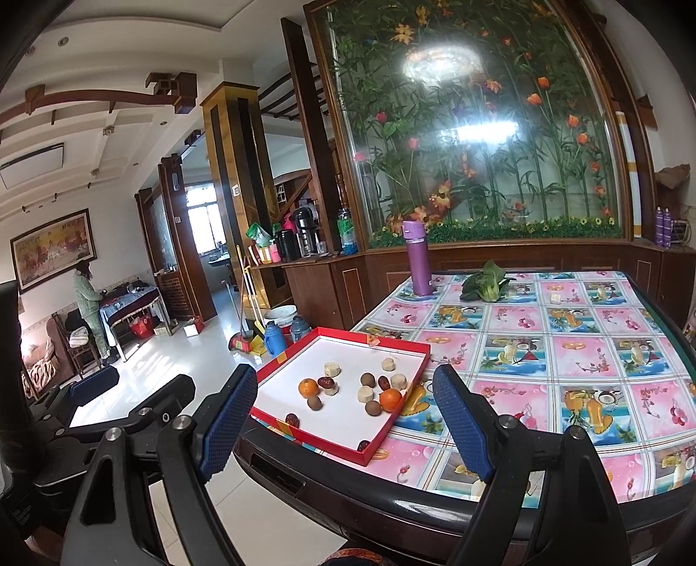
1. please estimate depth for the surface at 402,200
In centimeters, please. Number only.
158
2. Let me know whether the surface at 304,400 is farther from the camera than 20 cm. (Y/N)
Y.
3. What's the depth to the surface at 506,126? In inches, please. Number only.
43
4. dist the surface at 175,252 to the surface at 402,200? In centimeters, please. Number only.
327
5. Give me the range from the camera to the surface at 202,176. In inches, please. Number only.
183
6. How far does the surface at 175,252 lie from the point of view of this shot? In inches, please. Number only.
129
